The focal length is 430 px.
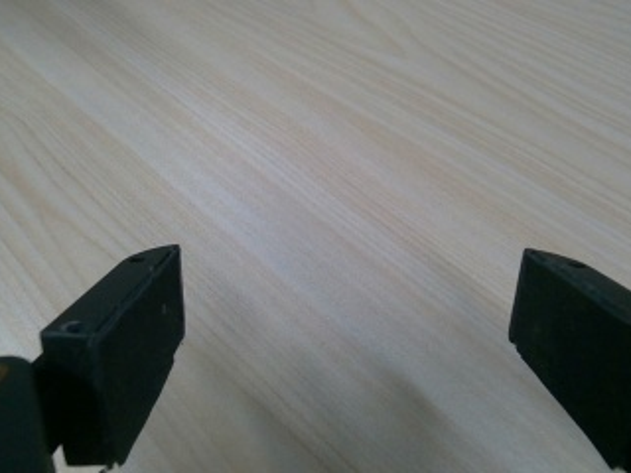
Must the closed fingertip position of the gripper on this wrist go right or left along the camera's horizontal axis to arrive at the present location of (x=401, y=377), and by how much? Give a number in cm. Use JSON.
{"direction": "right", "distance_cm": 2.0}

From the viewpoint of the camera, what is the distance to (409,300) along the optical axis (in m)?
0.144

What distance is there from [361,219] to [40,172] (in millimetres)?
122

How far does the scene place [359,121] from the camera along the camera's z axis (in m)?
0.186

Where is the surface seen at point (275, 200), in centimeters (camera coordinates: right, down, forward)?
(-1.5, -1.4, 16.0)

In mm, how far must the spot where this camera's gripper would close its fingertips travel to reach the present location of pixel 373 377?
42

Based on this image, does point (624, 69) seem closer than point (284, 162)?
No

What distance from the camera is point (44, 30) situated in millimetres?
200

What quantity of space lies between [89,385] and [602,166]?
0.207m

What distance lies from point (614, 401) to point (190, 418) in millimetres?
100

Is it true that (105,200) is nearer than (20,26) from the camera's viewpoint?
Yes

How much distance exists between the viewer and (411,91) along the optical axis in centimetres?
20.0

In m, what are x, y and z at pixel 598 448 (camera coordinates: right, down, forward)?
(0.048, 0.036, 0.074)

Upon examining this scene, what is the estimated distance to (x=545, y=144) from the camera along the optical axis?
0.190 meters

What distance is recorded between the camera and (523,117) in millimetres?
198

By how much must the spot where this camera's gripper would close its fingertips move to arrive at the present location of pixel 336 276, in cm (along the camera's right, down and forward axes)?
(0.1, 0.7, 3.4)

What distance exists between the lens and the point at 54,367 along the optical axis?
0.061 m

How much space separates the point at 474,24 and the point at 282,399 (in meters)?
0.218

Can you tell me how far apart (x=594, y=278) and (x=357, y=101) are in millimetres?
135

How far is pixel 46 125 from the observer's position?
17.0cm

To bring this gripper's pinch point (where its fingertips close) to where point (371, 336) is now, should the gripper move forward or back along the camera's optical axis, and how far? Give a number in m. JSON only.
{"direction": "forward", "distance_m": 0.024}

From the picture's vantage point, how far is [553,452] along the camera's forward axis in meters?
0.123

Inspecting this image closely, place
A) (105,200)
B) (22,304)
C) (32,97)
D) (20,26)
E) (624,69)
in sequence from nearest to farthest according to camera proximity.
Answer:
(22,304), (105,200), (32,97), (20,26), (624,69)

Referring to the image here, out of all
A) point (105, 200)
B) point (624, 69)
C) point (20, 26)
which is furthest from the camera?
point (624, 69)

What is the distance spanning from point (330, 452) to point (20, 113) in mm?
175

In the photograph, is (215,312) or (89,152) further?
(89,152)

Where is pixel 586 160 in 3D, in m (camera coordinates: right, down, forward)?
(0.117, -0.033, 0.187)
